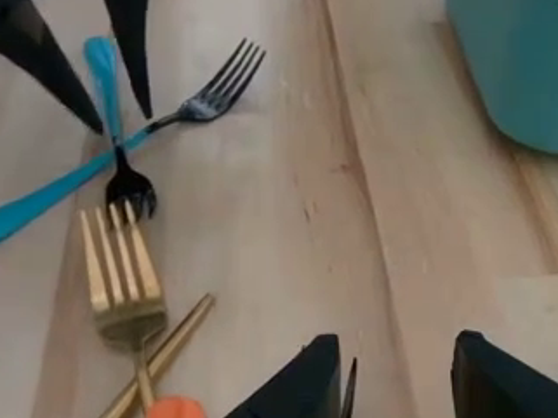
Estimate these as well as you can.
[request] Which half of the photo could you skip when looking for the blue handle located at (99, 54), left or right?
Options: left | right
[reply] right
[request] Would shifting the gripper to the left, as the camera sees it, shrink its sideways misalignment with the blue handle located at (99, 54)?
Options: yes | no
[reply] yes
